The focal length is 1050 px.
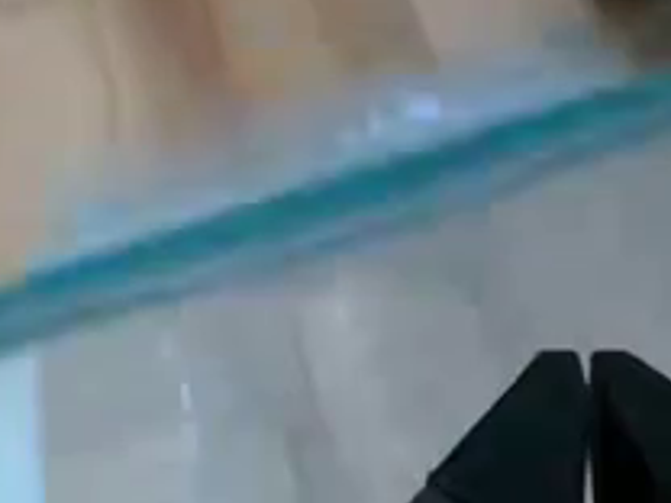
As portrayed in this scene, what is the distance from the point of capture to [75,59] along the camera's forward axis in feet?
0.996

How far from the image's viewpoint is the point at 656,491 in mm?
75

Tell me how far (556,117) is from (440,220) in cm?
3.9

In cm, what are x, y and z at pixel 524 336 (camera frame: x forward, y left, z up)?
(23.3, -4.3, -1.9)

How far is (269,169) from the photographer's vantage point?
10.61 inches

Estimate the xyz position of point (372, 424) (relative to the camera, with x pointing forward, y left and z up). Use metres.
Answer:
(0.236, -0.009, -0.038)

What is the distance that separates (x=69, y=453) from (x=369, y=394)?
69 millimetres

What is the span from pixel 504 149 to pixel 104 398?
11.2 centimetres

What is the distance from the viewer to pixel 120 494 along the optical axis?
241 mm

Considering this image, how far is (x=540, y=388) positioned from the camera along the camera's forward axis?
0.093 metres

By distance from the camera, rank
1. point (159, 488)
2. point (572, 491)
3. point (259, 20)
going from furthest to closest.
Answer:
point (259, 20)
point (159, 488)
point (572, 491)

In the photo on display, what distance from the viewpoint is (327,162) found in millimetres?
267

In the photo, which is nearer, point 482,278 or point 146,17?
point 482,278

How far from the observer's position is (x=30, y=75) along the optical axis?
0.304m

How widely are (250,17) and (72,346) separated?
103 mm

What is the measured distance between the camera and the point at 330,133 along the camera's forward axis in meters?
0.271

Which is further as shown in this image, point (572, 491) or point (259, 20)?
point (259, 20)

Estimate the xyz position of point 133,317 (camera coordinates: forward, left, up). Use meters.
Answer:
(0.264, 0.047, -0.016)

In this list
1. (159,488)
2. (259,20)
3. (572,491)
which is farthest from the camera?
(259,20)

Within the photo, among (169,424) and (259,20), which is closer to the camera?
(169,424)

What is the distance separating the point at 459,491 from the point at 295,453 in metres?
0.168

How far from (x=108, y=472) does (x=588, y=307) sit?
114 millimetres

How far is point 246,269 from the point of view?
26.2 cm
